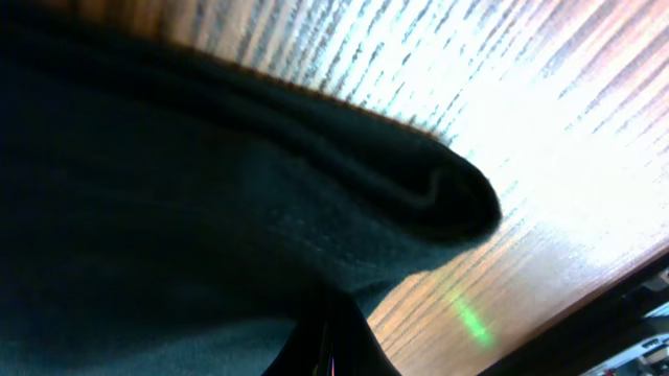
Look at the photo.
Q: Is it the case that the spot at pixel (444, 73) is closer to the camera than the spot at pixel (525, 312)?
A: yes
